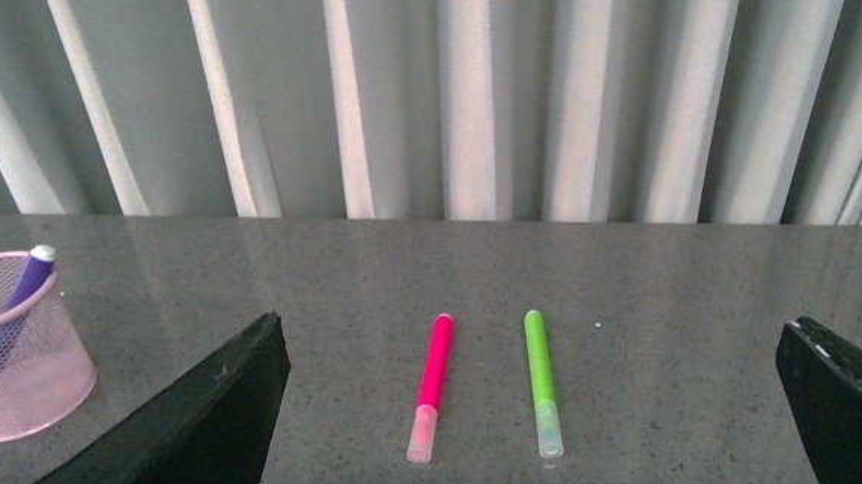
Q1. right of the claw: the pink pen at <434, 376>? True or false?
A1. false

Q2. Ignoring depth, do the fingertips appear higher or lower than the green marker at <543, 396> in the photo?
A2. higher

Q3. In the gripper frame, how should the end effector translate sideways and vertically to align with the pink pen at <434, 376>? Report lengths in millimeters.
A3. 37 millimeters left, then 262 millimeters down

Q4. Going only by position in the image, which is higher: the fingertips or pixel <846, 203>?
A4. pixel <846, 203>

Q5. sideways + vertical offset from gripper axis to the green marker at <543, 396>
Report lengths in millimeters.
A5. 41 millimeters right, then 262 millimeters down

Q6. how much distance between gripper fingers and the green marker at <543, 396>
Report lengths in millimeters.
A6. roughly 345 millimeters

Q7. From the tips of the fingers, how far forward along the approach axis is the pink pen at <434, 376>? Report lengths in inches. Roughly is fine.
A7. roughly 9 inches

